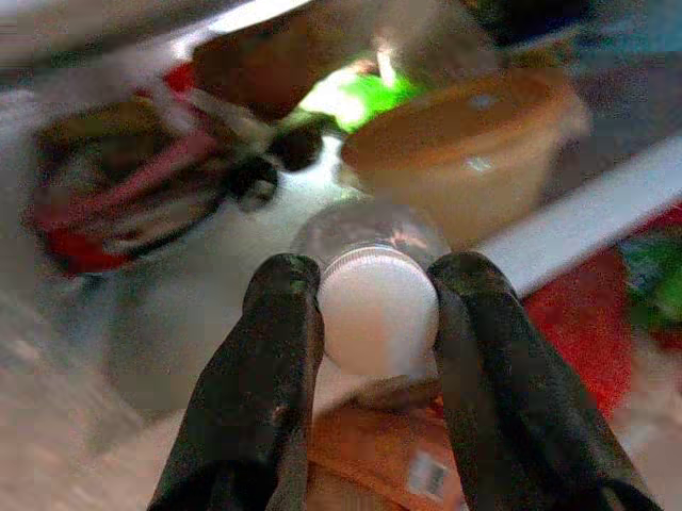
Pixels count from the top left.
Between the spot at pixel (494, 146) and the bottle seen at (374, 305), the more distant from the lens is the spot at pixel (494, 146).
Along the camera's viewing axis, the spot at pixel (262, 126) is 15.0 inches out.
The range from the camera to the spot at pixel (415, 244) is 4.1 inches.
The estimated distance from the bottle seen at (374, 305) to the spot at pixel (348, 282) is 0.3 inches.
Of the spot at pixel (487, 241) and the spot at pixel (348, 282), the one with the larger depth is the spot at pixel (487, 241).
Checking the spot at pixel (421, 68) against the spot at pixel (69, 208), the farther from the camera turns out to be the spot at pixel (421, 68).
